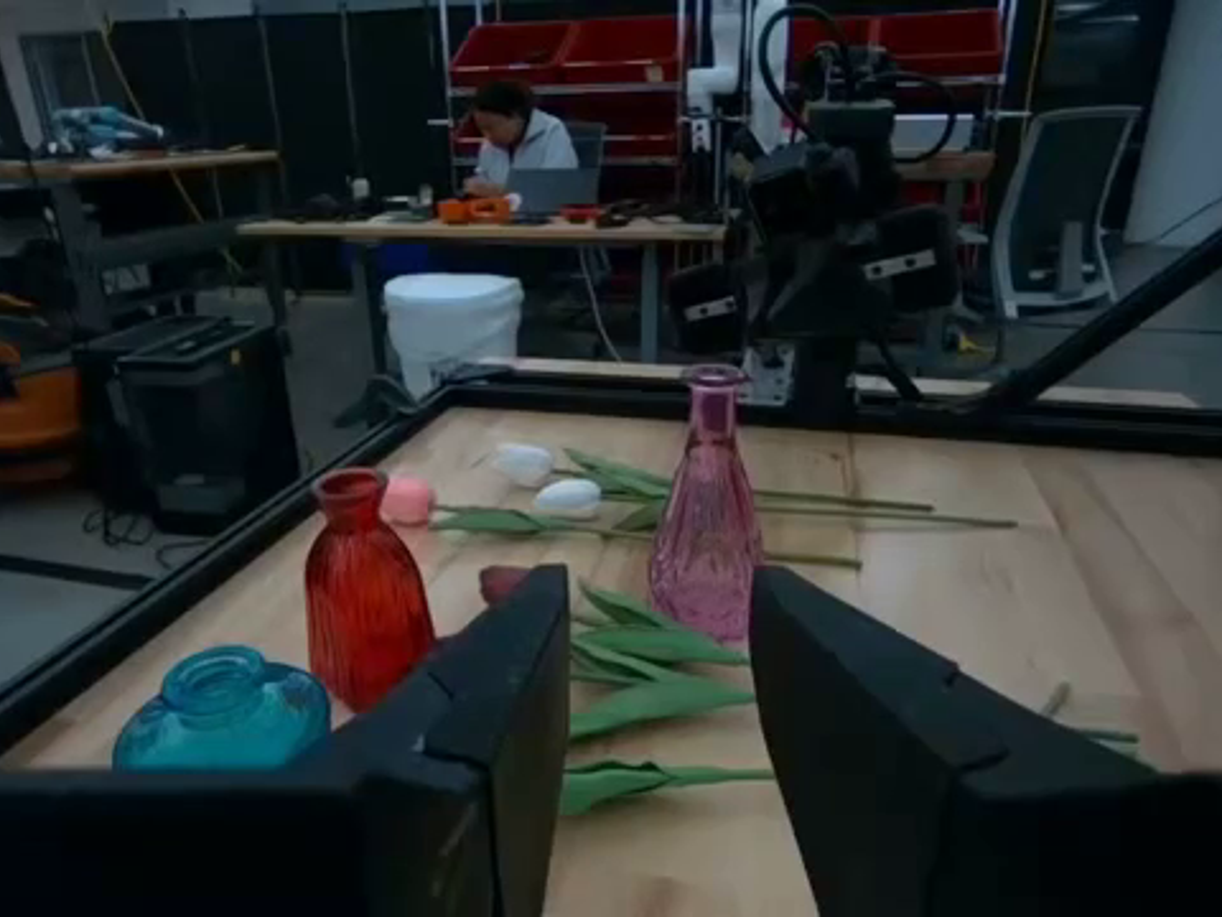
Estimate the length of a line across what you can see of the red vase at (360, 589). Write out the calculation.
Real span ≈ 5.4 cm
Edge pixels: (309, 592), (421, 587)
Span in the image = √((421 − 309)² + (592 − 587)²) = 112 px
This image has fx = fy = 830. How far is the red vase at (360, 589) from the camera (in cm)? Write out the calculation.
Depth = focal length × real span / span in the image = 830 × 5.4 / 112 = 40.0 cm
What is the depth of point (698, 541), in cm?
45.3
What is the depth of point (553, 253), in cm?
339.5
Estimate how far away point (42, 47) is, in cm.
424.9
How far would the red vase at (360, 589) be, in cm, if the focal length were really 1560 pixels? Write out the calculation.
Depth = focal length × real span / span in the image = 1560 × 5.4 / 112 = 75.2 cm
